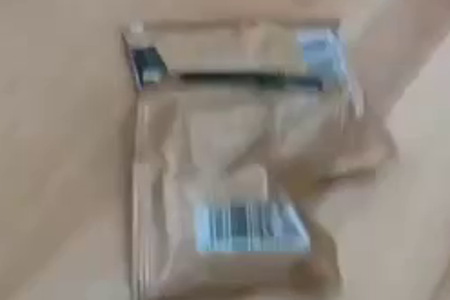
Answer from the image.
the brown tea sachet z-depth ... 0.17 m
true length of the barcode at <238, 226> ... 0.03 m
